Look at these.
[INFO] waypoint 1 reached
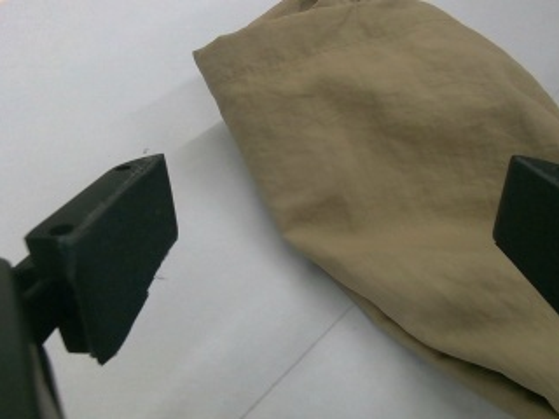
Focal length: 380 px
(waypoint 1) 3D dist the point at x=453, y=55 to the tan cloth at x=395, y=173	6.1 centimetres
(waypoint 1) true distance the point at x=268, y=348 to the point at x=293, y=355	1.2 centimetres
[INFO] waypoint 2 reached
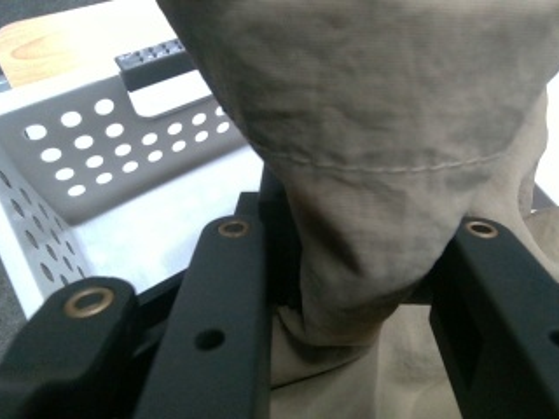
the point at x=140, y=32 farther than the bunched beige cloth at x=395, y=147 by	26.2 centimetres
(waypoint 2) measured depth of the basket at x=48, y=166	18.7 centimetres
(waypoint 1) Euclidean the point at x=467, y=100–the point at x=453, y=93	0.7 centimetres
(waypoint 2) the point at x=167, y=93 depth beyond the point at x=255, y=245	20.0 centimetres
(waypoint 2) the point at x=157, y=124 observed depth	20.7 centimetres
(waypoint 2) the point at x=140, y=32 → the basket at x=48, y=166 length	18.1 centimetres
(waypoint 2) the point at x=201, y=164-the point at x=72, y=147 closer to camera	the point at x=72, y=147
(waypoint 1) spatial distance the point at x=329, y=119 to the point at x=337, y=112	0.5 centimetres
